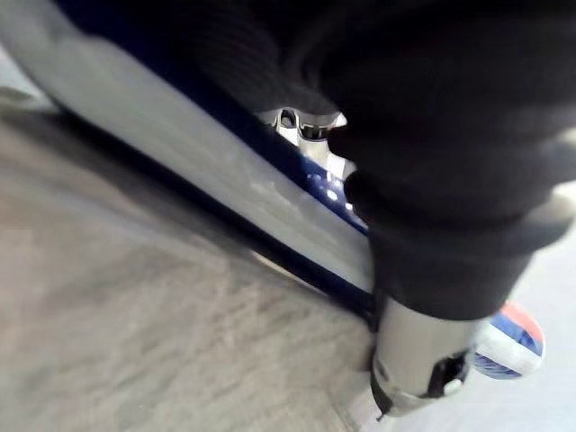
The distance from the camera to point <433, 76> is 4 cm.
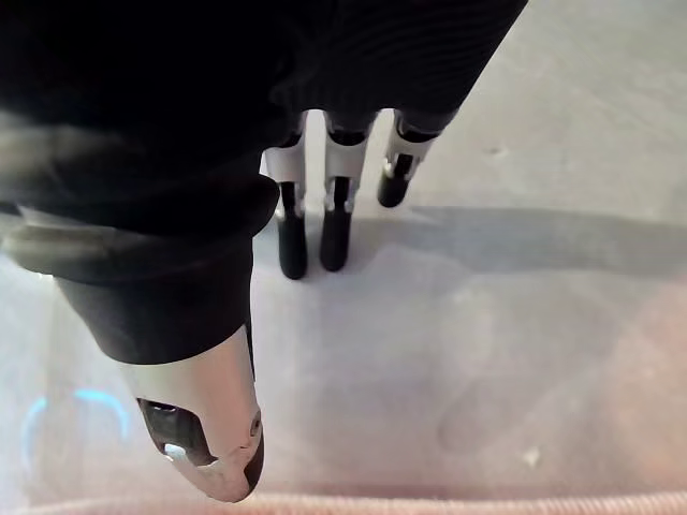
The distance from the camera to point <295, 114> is 7 cm.
